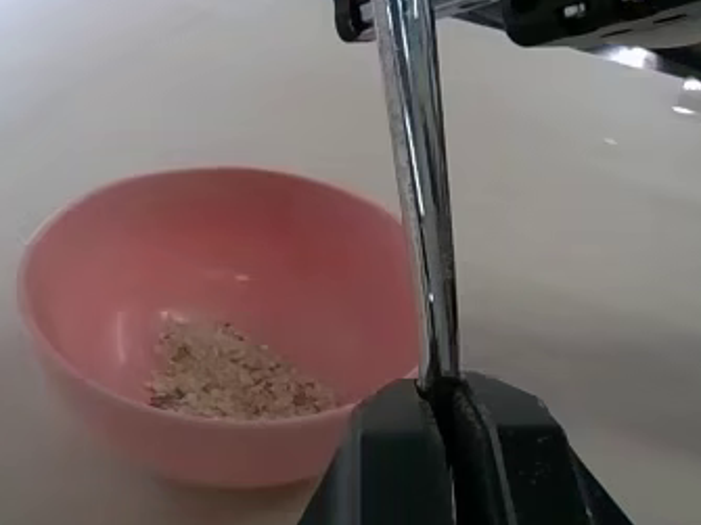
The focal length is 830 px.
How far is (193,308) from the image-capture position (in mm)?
301

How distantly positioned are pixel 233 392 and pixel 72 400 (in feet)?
0.195

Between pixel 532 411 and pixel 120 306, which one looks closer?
pixel 532 411

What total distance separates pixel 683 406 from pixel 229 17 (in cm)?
40.4

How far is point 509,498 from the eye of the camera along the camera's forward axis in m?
0.066

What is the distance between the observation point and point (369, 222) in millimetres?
297

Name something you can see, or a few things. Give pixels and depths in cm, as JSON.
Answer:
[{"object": "pink bowl", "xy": [214, 314], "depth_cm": 30.1}]

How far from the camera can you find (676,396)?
1.033 ft

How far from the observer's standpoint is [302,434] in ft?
0.721

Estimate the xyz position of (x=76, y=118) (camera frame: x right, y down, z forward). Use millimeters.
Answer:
(-140, -73, 433)

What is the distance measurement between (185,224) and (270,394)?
8.1 centimetres

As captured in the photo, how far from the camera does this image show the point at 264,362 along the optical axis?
0.285 m

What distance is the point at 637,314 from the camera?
35.6 centimetres

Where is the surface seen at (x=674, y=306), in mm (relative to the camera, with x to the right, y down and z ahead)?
(143, 20, 365)

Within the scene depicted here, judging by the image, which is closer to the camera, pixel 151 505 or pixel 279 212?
pixel 151 505

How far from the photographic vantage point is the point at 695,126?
20.85 inches

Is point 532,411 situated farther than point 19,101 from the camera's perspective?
No

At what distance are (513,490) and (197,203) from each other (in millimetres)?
263
